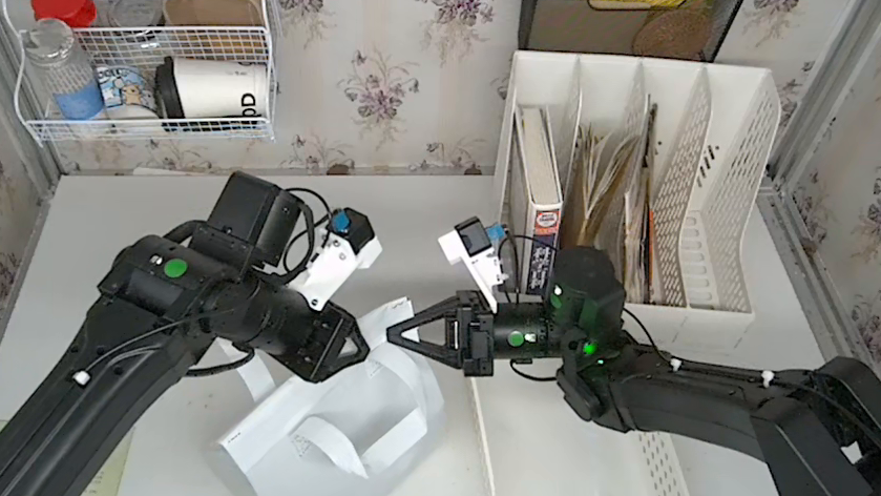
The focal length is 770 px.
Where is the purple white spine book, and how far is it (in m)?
(538, 151), 0.908 m
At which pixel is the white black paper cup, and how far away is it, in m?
(207, 87), 0.941 m
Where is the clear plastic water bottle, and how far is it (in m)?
(66, 81), 0.927 m
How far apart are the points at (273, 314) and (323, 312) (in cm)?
5.4
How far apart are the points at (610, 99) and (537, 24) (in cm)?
15.3
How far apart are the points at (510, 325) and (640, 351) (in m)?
0.12
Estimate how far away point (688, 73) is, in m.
0.99
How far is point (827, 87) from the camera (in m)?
1.12
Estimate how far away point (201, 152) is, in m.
1.25
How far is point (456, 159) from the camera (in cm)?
125.7
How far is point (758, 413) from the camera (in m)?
0.51
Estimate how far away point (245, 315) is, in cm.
55.9
